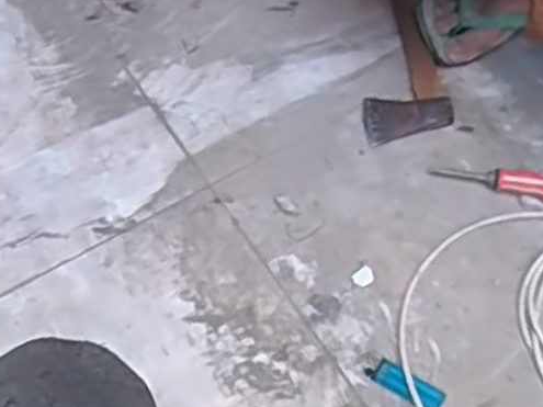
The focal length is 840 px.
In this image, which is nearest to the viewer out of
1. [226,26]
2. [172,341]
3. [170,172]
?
[172,341]

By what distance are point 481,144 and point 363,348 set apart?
0.28 m

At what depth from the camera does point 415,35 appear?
0.98 metres

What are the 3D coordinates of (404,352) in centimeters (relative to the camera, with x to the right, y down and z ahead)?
(12.6, 14.2, 78.9)

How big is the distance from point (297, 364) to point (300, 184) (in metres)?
0.20

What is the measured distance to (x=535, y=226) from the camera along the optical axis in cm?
86.1

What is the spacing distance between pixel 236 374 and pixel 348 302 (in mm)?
131

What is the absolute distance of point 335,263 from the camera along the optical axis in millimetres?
846

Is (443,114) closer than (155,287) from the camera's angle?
No

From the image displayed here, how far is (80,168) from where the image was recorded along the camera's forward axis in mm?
908

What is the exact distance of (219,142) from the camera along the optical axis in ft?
3.04

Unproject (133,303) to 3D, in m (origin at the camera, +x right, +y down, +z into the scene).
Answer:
(-0.136, 0.098, 0.826)

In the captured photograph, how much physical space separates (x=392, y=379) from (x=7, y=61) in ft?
1.87

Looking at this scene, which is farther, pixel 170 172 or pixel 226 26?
pixel 226 26

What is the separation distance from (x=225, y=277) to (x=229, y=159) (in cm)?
14.0

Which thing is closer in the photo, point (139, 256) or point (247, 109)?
point (139, 256)

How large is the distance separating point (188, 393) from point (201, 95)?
344 mm

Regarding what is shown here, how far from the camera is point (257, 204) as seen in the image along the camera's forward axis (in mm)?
879

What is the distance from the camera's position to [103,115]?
0.94 meters

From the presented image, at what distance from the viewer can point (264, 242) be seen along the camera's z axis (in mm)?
859

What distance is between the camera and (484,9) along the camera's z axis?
0.96m

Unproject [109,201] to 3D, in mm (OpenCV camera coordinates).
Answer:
(-171, -2, 888)

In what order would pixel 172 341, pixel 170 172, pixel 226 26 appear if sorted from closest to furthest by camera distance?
pixel 172 341, pixel 170 172, pixel 226 26
